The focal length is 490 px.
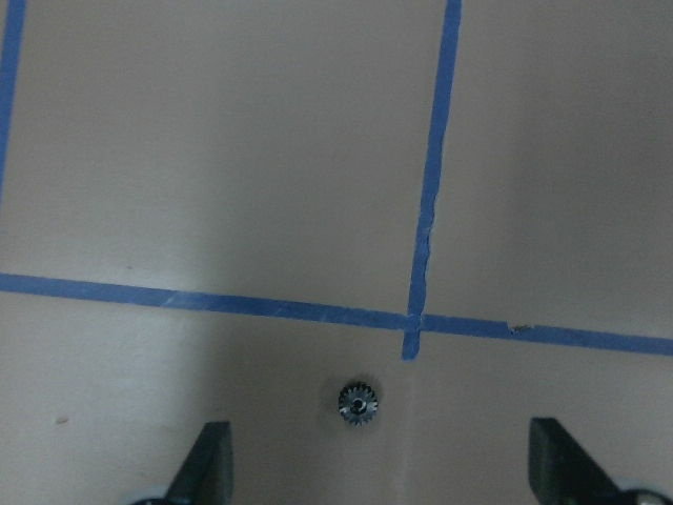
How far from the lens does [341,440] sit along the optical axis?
0.281 metres

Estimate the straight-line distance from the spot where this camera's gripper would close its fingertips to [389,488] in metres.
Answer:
0.146

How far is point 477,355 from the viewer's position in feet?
0.930

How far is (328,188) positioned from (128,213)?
11.3cm

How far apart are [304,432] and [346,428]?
0.024 m

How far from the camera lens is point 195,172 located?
27.5cm

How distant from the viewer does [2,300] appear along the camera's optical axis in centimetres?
27.2

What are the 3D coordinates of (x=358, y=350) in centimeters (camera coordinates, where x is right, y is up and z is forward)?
(1.1, -5.5, 28.1)

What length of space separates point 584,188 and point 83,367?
30.5 cm

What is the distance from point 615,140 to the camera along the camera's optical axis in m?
0.285

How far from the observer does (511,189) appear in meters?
0.283

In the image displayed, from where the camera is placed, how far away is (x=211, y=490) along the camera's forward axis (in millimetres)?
123

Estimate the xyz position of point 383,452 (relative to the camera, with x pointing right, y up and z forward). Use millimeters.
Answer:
(25, -115, 282)

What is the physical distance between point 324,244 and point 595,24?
0.669ft

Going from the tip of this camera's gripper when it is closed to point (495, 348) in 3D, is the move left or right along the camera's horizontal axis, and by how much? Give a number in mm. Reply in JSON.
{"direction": "right", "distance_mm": 79}

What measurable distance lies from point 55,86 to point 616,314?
0.347m

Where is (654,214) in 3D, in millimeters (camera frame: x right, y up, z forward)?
(186, 24, 287)

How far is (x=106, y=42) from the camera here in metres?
0.272

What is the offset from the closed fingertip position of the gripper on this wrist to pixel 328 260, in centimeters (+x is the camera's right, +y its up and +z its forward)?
(-1.9, 5.4, 11.9)

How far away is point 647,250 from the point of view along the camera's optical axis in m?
0.287

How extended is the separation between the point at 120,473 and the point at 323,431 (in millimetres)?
117

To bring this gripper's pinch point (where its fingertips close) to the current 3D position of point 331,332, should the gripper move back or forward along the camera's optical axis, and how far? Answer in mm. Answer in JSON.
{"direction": "forward", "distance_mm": 119}
